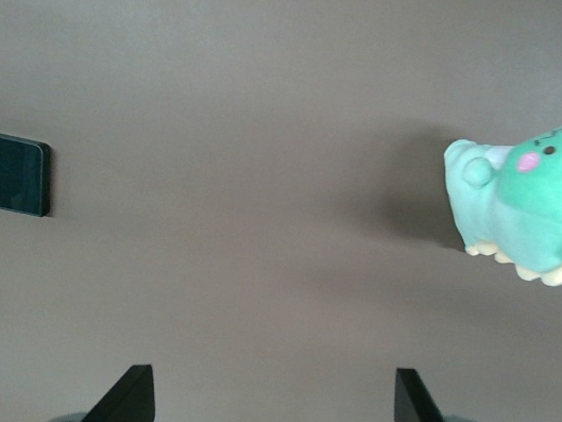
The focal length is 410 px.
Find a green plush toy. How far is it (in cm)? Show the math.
Location: (547, 204)
Edges: (537, 137), (557, 284)
Size in the image = sqrt((557 - 537)^2 + (284 - 137)^2) = 148 px
Actual size ≈ 12.0 cm
Depth = focal length * actual size / size in the image = 410 * 12.0 / 148 = 33.2 cm
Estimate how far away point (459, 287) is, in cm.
51.4
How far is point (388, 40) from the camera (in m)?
0.432
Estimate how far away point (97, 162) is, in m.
0.466
